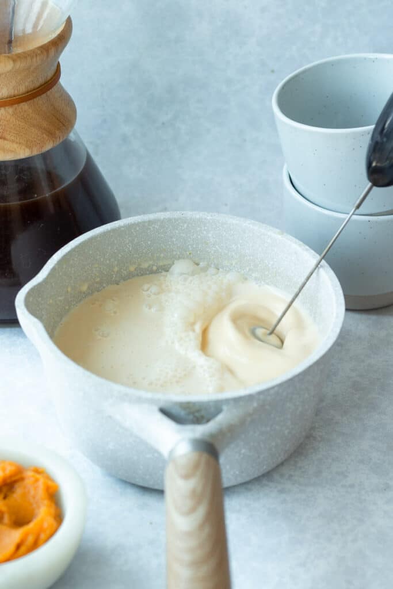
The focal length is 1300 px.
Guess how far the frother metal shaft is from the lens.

The camera is separated from the frother metal shaft by 681 millimeters.

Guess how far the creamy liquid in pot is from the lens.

The camera is separated from the creamy liquid in pot by 684 millimeters.

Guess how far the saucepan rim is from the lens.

The camera is separated from the saucepan rim by 594 millimeters.

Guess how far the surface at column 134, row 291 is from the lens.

The camera is separated from the surface at column 134, row 291 by 731 millimeters.

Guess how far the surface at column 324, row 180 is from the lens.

The camera is separated from the surface at column 324, row 180 by 714 millimeters.

